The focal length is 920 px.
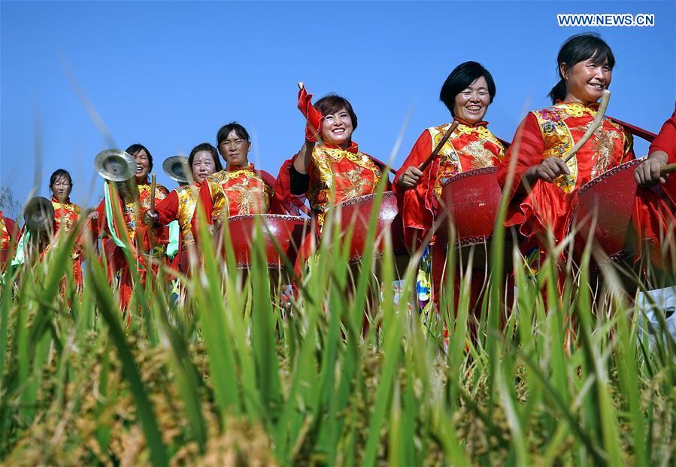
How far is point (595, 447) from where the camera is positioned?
85 cm

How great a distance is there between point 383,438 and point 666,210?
1.69 metres

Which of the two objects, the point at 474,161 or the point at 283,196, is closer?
the point at 474,161

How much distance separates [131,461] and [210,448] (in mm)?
110

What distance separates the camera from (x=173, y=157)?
307 inches

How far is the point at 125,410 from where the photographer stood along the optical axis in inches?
40.1

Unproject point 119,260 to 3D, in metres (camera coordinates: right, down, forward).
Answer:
(-1.63, 0.20, 6.82)

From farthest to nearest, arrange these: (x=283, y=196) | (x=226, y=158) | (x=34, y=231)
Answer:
(x=226, y=158) → (x=283, y=196) → (x=34, y=231)

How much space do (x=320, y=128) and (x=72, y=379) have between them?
10.9 ft

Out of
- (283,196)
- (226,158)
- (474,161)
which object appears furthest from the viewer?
(226,158)

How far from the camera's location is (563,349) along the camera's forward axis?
41.5 inches

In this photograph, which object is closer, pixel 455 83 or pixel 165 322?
pixel 165 322

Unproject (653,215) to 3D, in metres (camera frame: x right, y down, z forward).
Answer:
(0.86, -0.05, 2.48)

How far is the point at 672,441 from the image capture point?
114cm

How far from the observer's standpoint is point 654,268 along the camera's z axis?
2.47m

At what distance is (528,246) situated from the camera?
3.29 m

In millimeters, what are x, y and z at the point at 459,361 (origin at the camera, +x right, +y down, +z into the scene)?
(149, 156, 1122)

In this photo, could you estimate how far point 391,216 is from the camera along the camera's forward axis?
3824 mm

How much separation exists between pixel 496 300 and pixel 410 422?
42 centimetres

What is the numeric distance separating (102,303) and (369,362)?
38cm

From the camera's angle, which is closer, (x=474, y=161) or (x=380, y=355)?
(x=380, y=355)

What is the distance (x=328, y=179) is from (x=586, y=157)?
5.36 feet

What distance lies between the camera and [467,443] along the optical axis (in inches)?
48.2
